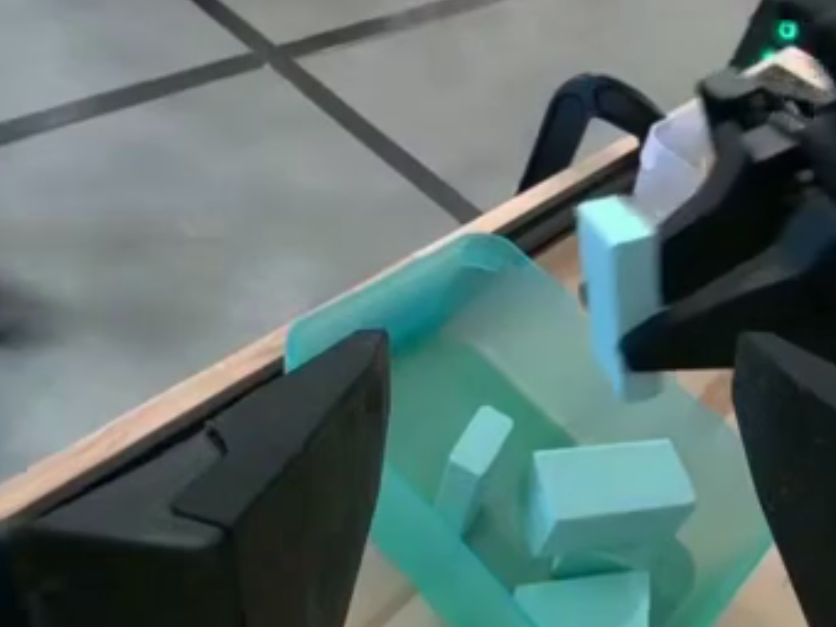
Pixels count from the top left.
lateral correction for the pale teal slab near <615, 288> = Right by 0.9 in.
end effector lateral offset to the green bin near <451, 313> = Left by 1.5 in.
fingertip approach offset of the pale teal slab near <615, 288> = 5.1 in.
